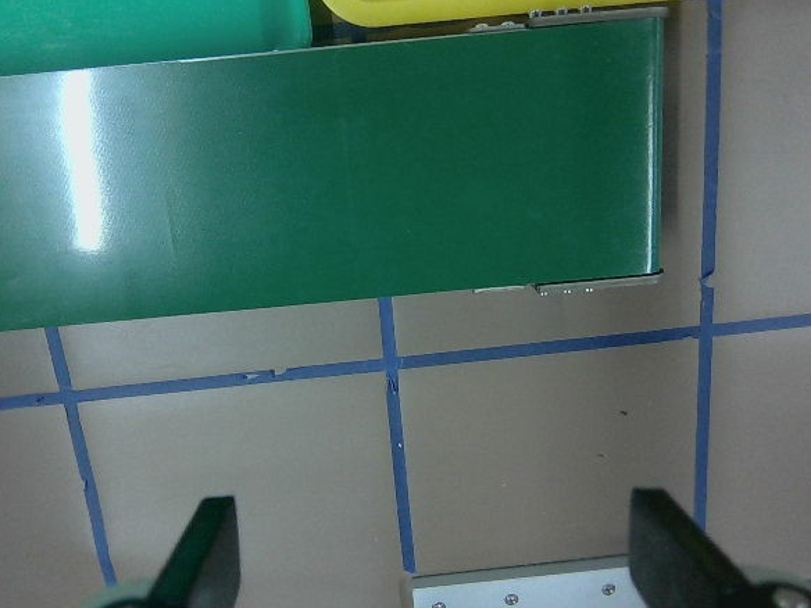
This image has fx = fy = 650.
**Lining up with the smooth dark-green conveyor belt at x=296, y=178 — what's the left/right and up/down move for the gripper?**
Left: 6.3 cm, up: 9.0 cm

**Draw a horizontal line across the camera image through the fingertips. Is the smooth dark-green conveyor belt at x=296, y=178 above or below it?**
Above

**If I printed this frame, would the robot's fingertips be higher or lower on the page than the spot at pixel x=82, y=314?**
Lower

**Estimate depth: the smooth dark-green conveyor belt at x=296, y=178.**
About 38.0 cm

